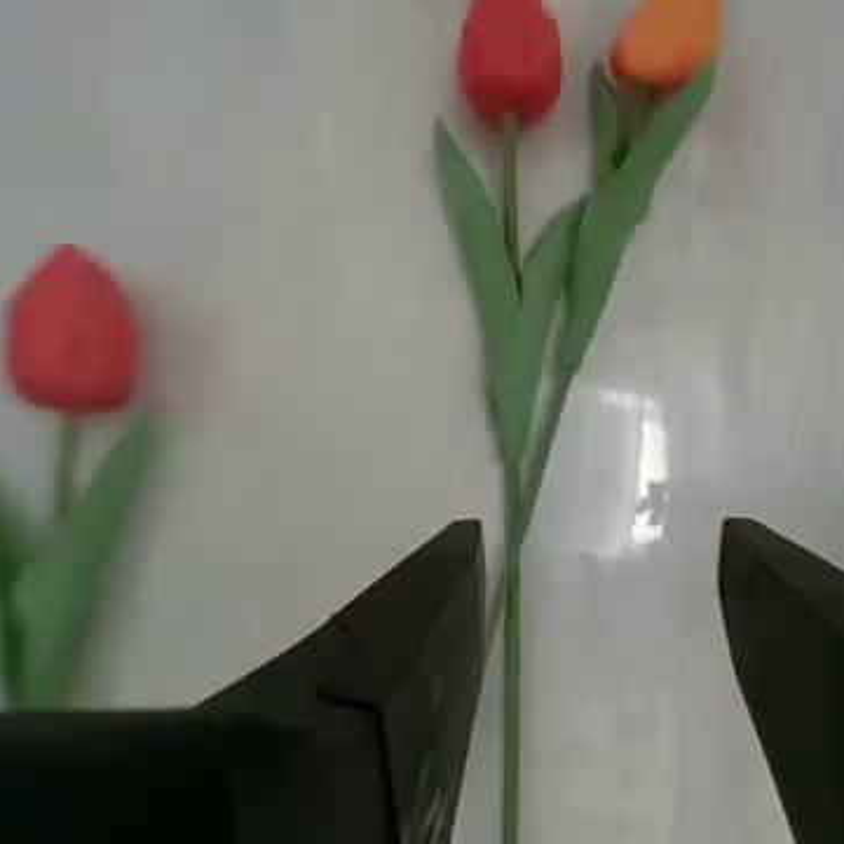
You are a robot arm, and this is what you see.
At its longest, the leaf at (62, 582) measures roughly 74 mm.
Measured across, the leaf at (62, 582) comes to 19 mm.
The distance between the lens and the green stem at (66, 455) is 233 mm.
The camera is separated from the orange tulip at (666, 45) by 249 mm.
